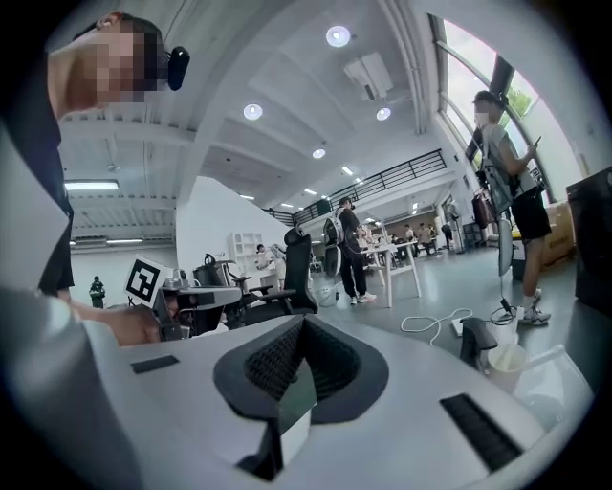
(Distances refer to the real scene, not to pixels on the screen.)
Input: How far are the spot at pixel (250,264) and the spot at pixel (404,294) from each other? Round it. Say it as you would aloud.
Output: twelve feet
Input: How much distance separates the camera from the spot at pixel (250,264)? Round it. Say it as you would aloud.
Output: thirteen feet
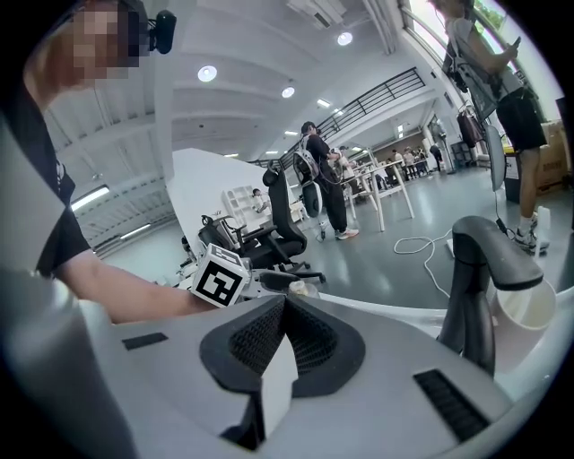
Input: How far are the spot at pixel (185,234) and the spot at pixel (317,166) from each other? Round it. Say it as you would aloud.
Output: nine feet
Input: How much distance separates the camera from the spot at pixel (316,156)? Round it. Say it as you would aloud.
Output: five feet
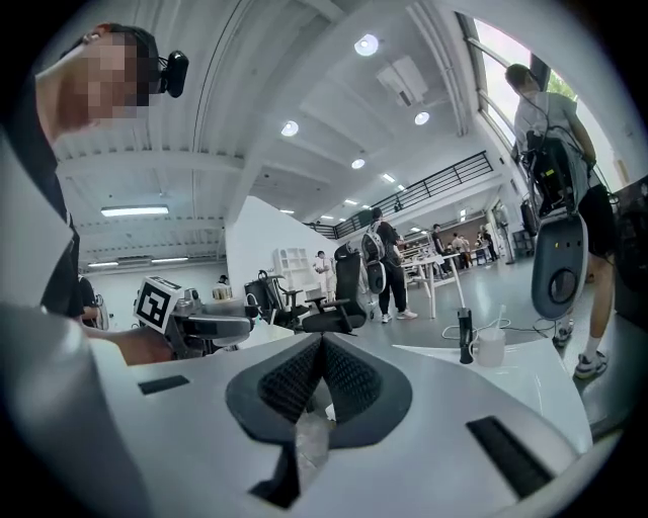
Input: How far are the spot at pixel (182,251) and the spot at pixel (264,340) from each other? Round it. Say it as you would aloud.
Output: sixteen feet
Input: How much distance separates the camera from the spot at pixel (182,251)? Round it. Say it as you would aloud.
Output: twelve feet
